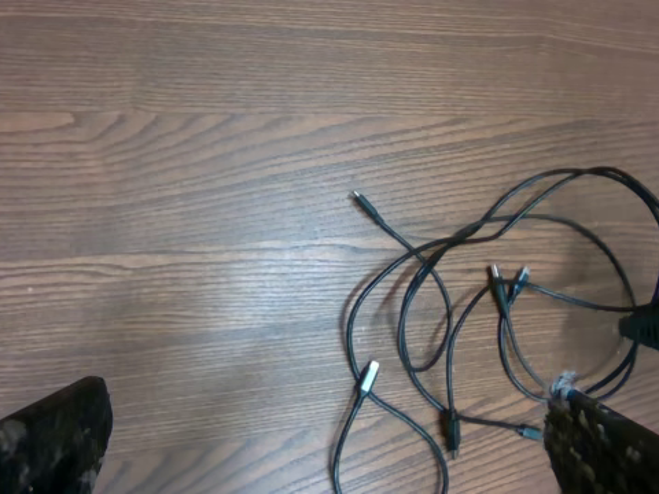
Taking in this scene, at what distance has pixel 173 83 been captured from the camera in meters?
0.40

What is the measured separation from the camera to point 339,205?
0.42 meters

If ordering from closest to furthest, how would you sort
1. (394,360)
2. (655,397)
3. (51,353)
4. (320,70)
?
(51,353) < (394,360) < (320,70) < (655,397)

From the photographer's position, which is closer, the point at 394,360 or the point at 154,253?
the point at 154,253

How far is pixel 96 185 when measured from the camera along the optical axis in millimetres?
370

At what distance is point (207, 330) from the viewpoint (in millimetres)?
373

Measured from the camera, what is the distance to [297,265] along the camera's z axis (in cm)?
39.9

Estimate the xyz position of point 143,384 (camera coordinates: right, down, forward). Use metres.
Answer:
(-0.148, 0.110, 0.355)

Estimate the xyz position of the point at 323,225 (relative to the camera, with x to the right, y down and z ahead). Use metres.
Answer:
(-0.006, -0.019, 0.410)

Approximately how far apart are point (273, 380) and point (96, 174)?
0.23m

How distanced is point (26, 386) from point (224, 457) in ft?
0.52

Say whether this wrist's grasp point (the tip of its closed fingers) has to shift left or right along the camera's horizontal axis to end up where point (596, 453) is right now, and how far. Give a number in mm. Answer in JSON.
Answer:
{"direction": "right", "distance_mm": 48}

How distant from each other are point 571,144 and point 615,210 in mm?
89

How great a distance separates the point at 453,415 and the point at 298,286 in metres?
0.18

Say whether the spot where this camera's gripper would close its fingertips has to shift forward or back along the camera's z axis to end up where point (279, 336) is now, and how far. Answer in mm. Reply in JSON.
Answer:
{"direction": "forward", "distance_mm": 290}

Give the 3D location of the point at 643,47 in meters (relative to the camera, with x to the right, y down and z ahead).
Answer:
(0.388, -0.247, 0.542)

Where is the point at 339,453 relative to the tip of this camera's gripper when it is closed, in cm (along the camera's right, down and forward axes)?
(0.9, 14.2, 28.4)

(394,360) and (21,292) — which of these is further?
(394,360)

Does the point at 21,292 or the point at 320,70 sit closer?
the point at 21,292

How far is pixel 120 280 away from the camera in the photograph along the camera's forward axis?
0.36m

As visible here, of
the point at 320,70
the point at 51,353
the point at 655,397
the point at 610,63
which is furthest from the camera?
the point at 610,63

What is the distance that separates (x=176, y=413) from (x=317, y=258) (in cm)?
17.3

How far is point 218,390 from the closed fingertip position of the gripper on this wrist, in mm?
299

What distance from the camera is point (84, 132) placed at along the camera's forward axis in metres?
0.37

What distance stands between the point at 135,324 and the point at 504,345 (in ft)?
1.11

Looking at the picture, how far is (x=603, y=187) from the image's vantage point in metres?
0.49

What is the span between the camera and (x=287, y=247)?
0.40m
